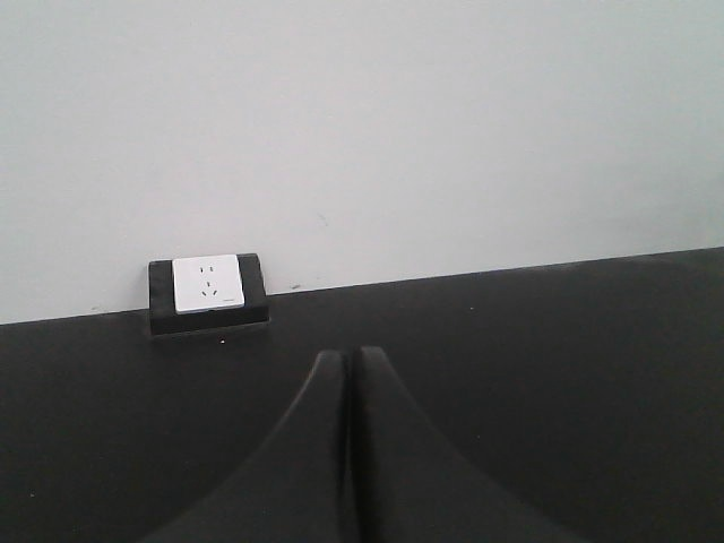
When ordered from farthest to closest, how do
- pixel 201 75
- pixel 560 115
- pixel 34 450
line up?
pixel 560 115 > pixel 201 75 > pixel 34 450

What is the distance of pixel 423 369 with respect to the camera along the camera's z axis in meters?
0.633

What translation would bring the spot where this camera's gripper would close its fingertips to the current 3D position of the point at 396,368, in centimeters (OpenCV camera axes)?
(5.3, 10.8, 51.5)

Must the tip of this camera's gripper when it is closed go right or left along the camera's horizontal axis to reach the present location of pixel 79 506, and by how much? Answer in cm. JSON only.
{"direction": "left", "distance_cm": 20.8}

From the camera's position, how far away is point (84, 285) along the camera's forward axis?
74.8 centimetres

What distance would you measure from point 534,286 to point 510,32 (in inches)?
14.96

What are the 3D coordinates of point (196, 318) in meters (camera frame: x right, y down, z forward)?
(-0.195, 0.091, 0.713)

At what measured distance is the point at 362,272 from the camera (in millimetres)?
870

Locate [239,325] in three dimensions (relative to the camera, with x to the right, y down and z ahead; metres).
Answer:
(-0.144, 0.103, 0.734)

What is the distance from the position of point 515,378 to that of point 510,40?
48.3cm

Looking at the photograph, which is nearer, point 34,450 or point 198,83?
point 34,450

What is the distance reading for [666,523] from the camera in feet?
1.388

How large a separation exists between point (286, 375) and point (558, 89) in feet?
1.961

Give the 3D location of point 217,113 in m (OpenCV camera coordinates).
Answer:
(-0.171, -0.173, 0.728)

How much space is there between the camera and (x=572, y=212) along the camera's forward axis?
95.6 cm

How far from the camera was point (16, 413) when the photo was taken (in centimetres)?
55.0

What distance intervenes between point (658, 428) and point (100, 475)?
1.661ft

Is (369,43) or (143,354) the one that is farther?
(369,43)

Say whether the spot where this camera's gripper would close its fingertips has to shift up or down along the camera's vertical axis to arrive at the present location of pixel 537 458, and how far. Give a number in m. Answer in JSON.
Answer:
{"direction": "down", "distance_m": 0.155}

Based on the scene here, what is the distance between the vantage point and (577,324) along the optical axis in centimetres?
75.0

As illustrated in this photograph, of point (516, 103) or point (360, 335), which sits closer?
point (360, 335)

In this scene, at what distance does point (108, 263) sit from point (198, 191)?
0.152 metres

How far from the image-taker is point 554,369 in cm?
63.8

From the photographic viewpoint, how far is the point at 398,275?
89.0cm

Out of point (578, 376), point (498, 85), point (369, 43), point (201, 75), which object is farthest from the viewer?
point (498, 85)

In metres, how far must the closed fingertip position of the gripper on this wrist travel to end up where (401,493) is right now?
0.053

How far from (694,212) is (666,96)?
25.0 cm
